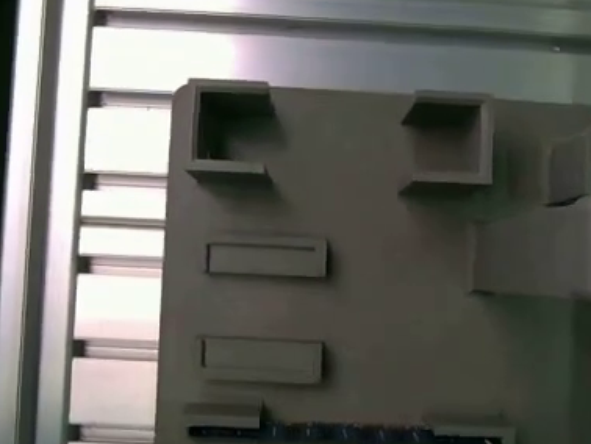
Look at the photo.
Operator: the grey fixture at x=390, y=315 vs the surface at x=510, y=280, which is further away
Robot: the grey fixture at x=390, y=315
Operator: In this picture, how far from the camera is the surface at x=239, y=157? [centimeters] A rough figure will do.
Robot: ~29 cm
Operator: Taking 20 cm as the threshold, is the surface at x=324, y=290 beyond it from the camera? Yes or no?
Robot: yes
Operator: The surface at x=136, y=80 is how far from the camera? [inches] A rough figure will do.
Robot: ~12 in
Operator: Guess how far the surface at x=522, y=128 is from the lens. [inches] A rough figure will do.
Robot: ~11 in
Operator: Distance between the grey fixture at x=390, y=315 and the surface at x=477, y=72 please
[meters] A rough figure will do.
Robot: ~0.12 m
